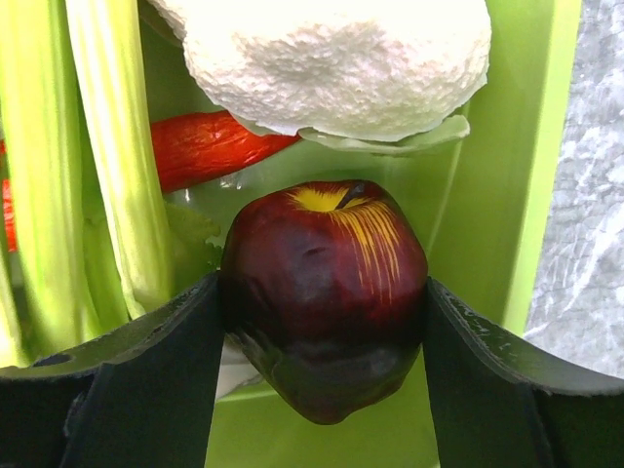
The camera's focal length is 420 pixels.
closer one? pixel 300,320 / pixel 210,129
Pixel 300,320 sits closer.
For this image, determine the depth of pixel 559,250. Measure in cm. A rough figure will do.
Close to 21 cm.
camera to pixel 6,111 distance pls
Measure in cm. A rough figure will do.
Maybe 10 cm.
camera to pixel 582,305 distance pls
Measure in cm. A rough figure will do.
It's about 22 cm away.
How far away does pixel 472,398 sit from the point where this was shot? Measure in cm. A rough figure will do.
That's 8 cm.
